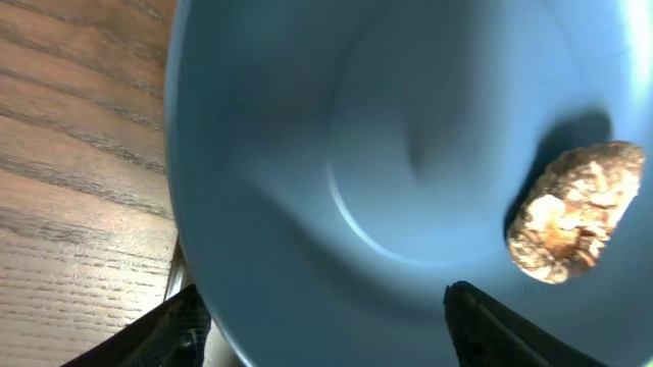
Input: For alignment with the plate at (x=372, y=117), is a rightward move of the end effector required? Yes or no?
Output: Yes.
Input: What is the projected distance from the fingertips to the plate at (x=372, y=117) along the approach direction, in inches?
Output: About 2 inches along the axis.
